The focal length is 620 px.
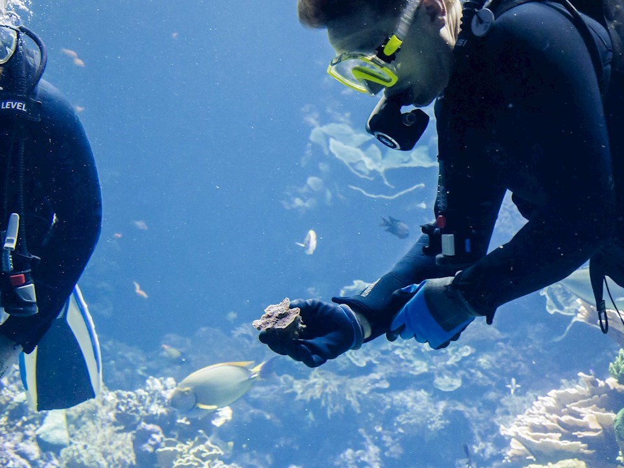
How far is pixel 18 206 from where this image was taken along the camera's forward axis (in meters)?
2.90

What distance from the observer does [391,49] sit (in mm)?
1901

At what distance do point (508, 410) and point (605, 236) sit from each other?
38.0ft

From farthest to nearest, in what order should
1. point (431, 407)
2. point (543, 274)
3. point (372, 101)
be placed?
point (372, 101) → point (431, 407) → point (543, 274)

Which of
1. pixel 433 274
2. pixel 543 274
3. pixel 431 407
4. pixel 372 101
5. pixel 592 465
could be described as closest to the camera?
pixel 543 274

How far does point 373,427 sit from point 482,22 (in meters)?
11.6

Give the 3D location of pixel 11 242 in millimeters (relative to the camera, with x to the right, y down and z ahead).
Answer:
(-1413, 42, 2769)

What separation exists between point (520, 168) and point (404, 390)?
1188cm

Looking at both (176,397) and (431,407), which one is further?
(431,407)

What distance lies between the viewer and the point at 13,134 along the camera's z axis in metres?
2.95

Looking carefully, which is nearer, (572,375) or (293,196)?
(572,375)

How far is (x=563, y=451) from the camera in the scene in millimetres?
7470

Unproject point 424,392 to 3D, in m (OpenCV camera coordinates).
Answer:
(2.23, 3.20, 13.30)

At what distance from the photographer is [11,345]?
2916mm

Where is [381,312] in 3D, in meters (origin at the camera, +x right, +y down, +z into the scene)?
(0.24, 0.28, 2.32)

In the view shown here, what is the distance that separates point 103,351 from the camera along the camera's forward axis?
1750 cm

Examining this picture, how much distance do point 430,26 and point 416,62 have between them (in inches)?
4.6

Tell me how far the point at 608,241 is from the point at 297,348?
949 mm

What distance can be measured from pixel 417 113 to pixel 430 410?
1113cm

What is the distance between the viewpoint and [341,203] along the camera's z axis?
23421 millimetres

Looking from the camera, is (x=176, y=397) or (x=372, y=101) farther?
(x=372, y=101)

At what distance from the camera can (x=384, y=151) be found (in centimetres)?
1952

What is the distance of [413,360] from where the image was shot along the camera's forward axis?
44.8 ft
